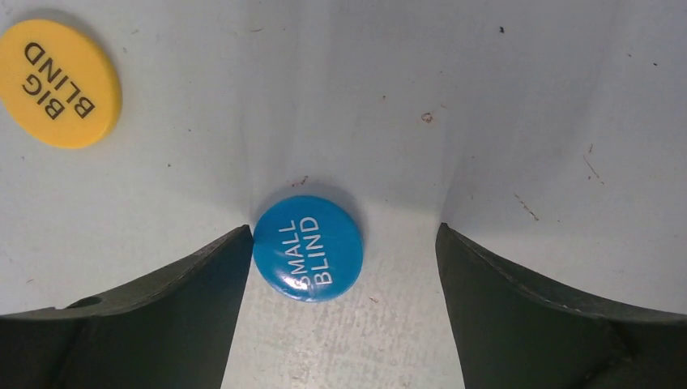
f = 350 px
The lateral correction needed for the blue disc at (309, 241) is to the left.
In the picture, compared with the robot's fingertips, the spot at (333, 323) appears lower.
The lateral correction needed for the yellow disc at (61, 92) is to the left.
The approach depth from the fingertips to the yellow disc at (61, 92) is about 4.0 cm.
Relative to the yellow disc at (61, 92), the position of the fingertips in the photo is lower.
